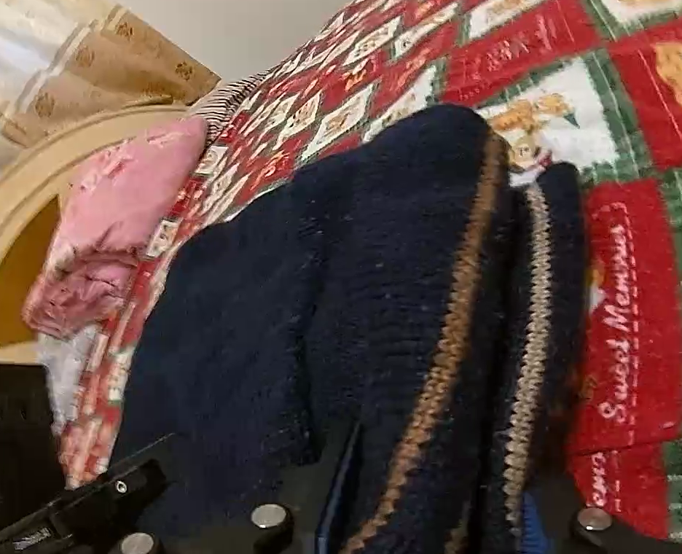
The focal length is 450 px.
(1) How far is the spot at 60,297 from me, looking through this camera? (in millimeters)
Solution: Roughly 896 mm from the viewpoint.
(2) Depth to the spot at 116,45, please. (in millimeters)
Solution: About 1389 mm from the camera.
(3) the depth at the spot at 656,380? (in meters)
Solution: 0.082 m, roughly.
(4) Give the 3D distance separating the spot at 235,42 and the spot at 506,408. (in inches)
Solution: About 80.3 in apart.
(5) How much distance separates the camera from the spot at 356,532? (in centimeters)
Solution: Depth: 7.3 cm.
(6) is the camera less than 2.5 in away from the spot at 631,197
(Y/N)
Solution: N
